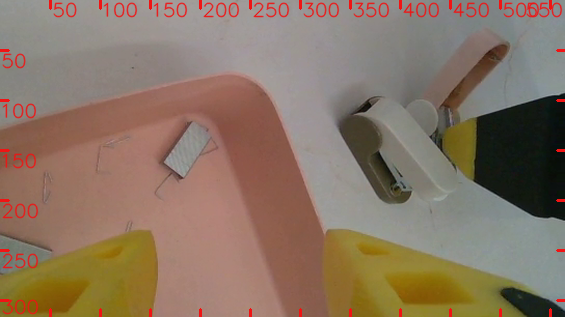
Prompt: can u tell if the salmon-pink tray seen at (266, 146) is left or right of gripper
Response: Right

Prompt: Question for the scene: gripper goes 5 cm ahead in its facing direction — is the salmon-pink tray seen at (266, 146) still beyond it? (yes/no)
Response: Yes

